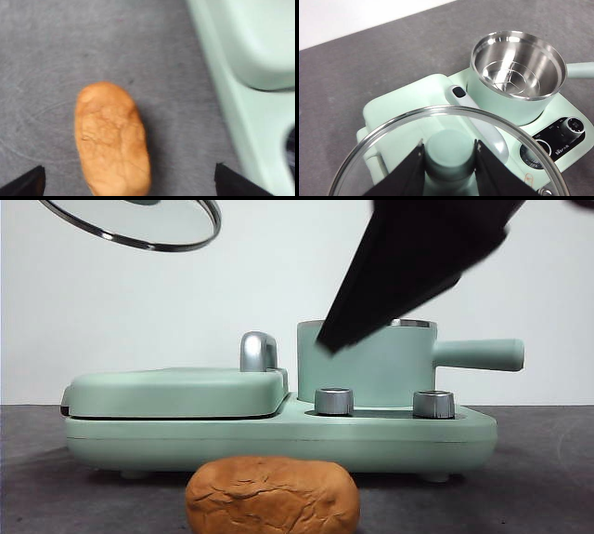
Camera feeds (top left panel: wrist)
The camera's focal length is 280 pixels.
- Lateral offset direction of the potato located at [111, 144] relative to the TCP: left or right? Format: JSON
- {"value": "left"}
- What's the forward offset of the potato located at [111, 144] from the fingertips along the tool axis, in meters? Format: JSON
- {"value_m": 0.066}
